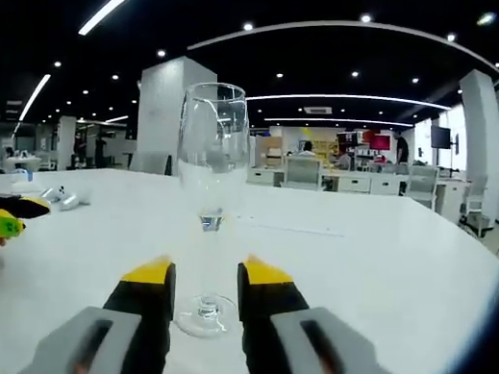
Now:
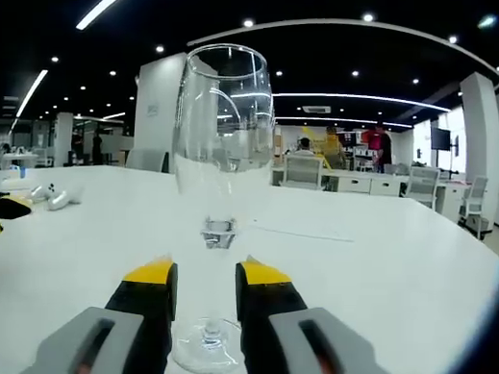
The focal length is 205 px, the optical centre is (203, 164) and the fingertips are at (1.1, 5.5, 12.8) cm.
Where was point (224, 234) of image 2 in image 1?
[214, 217]
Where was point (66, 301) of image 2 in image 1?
[75, 295]
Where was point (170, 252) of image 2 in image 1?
[168, 253]
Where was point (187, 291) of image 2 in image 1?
[187, 271]
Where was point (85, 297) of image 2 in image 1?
[91, 293]
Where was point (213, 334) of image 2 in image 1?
[209, 304]
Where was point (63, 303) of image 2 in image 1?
[72, 297]
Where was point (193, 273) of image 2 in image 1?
[193, 258]
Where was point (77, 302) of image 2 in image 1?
[83, 297]
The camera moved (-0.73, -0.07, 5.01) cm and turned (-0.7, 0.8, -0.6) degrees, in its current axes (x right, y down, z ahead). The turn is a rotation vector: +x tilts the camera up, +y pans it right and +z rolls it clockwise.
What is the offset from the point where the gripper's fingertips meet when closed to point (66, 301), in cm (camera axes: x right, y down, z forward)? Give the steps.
Same point in image 1: (75, 295)
Lens distortion: too large to triangulate
Estimated depth ≈ 15.2 cm
Right of the camera ≈ -15.5 cm
Down from the camera ≈ 15.5 cm
From the fingertips = (right, down, depth) - fingertips = (-15.5, 15.5, 15.2) - (1.1, 5.5, 12.8) = (-16.6, 10.0, 2.4) cm
Between the fingers? no
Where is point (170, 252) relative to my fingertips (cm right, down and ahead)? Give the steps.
Same point in image 1: (168, 253)
Lens distortion: too large to triangulate
Estimated depth ≈ 32.0 cm
Right of the camera ≈ -5.6 cm
Down from the camera ≈ 14.9 cm
From the fingertips = (right, down, depth) - fingertips = (-5.6, 14.9, 32.0) - (1.1, 5.5, 12.8) = (-6.7, 9.4, 19.2) cm
Between the fingers? no
